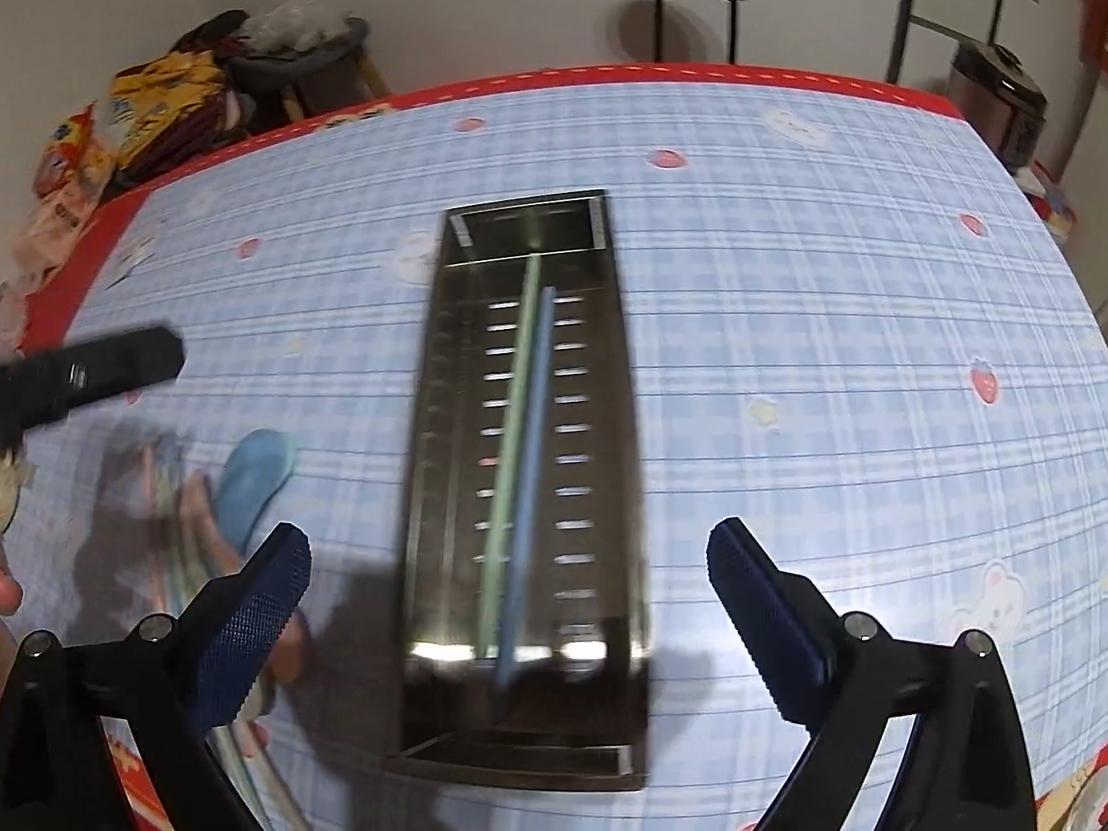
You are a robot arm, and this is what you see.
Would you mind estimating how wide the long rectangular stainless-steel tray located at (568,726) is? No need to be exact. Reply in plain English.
4 inches
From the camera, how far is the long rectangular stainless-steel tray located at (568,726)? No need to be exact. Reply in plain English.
7 inches from the camera.
